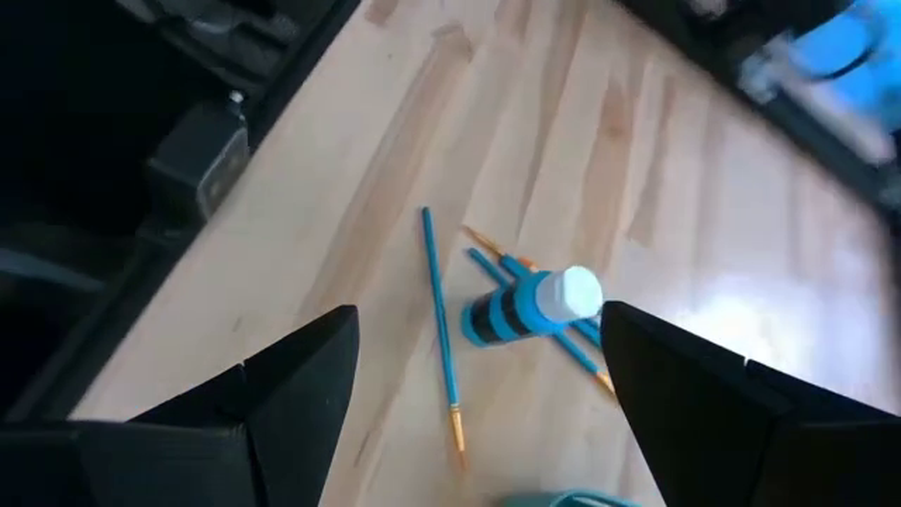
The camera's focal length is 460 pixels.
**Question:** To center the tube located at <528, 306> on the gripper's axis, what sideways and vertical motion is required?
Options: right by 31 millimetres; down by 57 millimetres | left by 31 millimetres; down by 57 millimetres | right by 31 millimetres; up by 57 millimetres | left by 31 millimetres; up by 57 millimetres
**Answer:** right by 31 millimetres; down by 57 millimetres

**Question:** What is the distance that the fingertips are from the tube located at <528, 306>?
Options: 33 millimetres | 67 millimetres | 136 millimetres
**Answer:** 136 millimetres

